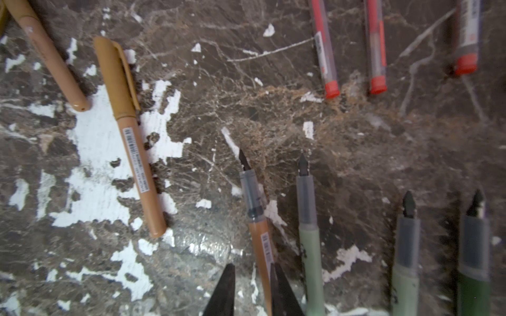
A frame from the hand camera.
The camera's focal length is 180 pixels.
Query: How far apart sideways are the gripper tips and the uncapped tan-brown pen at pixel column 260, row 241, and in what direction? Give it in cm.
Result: right by 0.5 centimetres
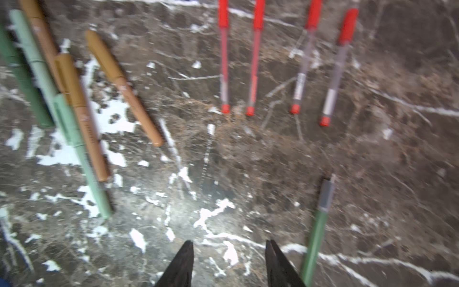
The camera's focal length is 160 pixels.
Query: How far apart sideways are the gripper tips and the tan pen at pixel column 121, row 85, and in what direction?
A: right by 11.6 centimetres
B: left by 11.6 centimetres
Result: B
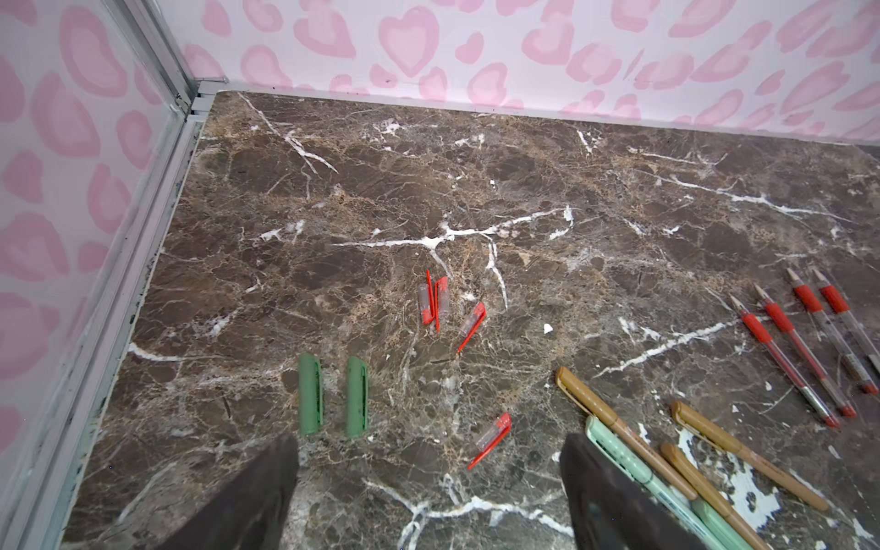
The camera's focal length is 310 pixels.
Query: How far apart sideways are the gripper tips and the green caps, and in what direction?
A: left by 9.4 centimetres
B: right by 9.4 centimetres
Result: A
